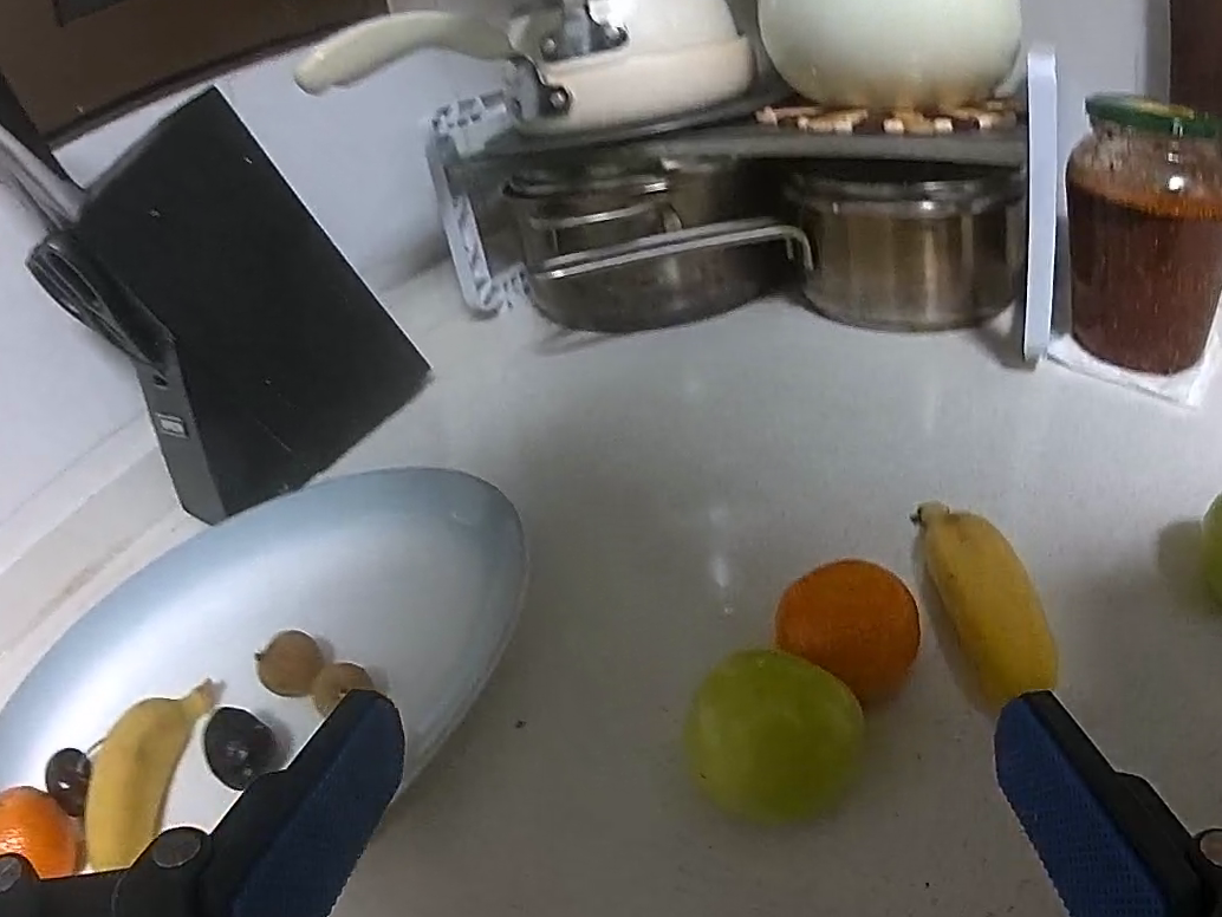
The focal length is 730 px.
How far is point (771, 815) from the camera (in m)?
0.173
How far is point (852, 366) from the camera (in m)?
0.392
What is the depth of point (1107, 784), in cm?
7.6
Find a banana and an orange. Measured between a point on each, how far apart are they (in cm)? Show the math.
Banana: at (986, 591), depth: about 21.9 cm
Orange: at (847, 617), depth: about 20.8 cm
Offset in the image plane: about 4.9 cm
Depth offset = 21.9 - 20.8 = 1.1 cm
Total distance = sqrt(offset in the image plane^2 + depth offset^2) = sqrt(4.9^2 + 1.1^2) = 5.0 cm
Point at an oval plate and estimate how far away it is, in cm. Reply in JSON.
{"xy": [408, 570], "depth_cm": 29.7}
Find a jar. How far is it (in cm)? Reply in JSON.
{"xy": [1150, 180], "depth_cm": 28.3}
